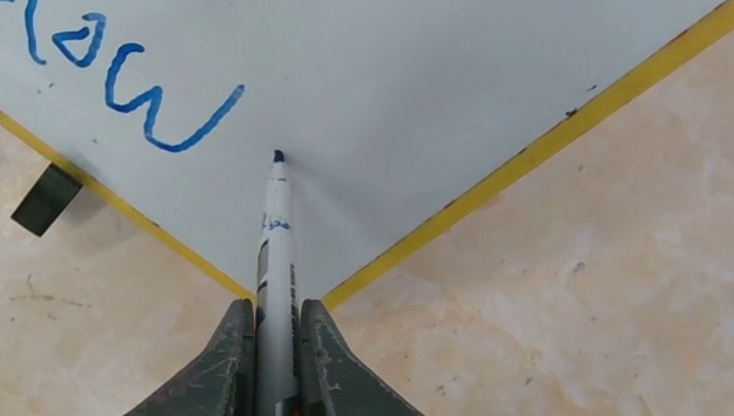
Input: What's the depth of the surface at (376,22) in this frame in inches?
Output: The scene depth at the surface at (376,22) is 5.6 inches.
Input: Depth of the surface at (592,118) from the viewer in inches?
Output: The z-distance from the camera to the surface at (592,118) is 5.6 inches.
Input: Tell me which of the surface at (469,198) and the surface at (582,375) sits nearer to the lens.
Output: The surface at (469,198) and the surface at (582,375) differ in depth, and the closer of them is the surface at (469,198).
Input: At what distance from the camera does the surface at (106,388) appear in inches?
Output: The z-distance from the camera to the surface at (106,388) is 9.8 inches.
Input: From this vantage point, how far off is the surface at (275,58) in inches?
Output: The distance between the lens and the surface at (275,58) is 6.2 inches.
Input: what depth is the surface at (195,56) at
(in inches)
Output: The range from the camera to the surface at (195,56) is 6.5 inches.
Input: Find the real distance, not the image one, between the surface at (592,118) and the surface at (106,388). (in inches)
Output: The surface at (106,388) lies at a distance from the surface at (592,118) of about 8.4 inches.
